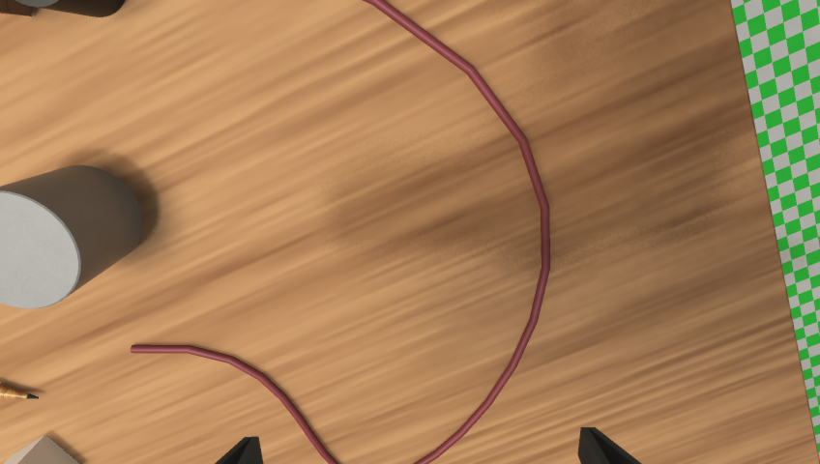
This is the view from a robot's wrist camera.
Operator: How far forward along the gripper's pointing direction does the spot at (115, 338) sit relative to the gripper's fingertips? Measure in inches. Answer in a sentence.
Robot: Looking down the gripper's axis, the fingertips are behind the spot at (115, 338) by 3.8 inches.
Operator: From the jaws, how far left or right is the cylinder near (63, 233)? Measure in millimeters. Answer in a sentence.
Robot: Measured left/right from the fingertips, the cylinder near (63, 233) sits 111 millimeters left.
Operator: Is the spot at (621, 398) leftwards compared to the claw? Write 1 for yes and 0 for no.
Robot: 0
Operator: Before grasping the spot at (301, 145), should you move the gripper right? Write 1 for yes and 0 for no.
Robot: 0
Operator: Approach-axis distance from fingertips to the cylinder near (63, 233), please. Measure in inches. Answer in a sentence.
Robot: Projected onto the approach axis, the distance from the fingertips to the cylinder near (63, 233) comes to 2.3 inches.
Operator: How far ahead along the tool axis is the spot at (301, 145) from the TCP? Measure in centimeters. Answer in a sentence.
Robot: Moving straight along its axis, the tool tip reaches the level of the spot at (301, 145) after 9.9 centimeters.
